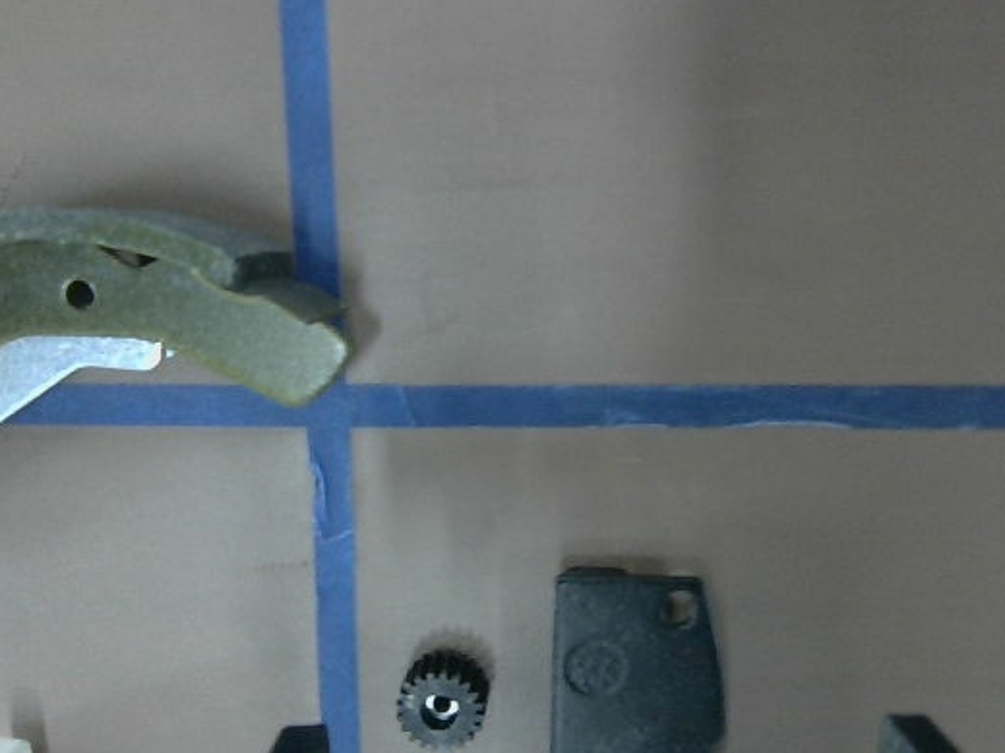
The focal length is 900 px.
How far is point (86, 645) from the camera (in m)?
0.226
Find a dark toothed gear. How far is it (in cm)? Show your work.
Position in the image: (442, 695)
Edges: (433, 748), (451, 651)
Size in pixels = √((451 − 433)² + (748 − 651)²) = 99 px
True size ≈ 2.3 cm
Depth = focal length × true size ÷ size in pixels = 900 × 2.3 ÷ 99 = 20.9 cm
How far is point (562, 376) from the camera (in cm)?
20.3
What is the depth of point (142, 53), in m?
0.192
